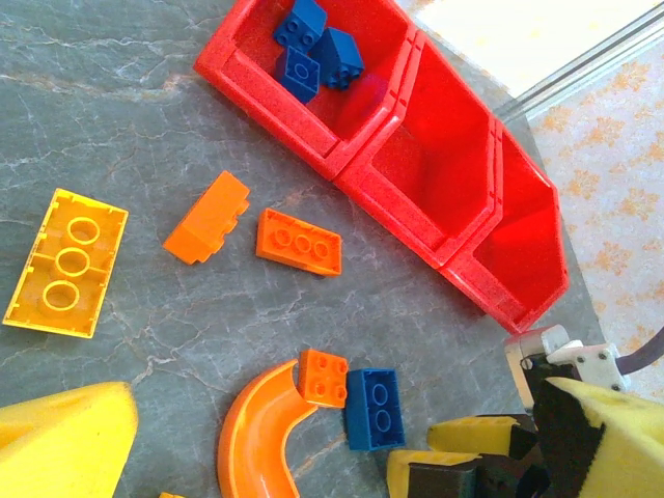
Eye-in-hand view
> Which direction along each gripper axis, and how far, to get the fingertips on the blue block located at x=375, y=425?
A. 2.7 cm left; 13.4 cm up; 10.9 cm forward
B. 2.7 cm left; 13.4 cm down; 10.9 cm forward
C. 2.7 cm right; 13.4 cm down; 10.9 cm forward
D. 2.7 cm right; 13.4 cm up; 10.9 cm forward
C
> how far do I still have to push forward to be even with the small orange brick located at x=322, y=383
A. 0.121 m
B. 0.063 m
A
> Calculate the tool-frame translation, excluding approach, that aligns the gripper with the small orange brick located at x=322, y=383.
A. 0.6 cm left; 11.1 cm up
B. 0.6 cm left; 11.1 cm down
B
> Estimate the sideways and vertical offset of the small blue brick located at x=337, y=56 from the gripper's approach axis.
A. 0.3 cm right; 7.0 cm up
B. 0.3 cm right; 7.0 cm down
A
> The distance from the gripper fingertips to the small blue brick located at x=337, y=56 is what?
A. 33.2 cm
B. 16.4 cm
A
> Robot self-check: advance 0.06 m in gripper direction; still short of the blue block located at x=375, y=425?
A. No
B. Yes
B
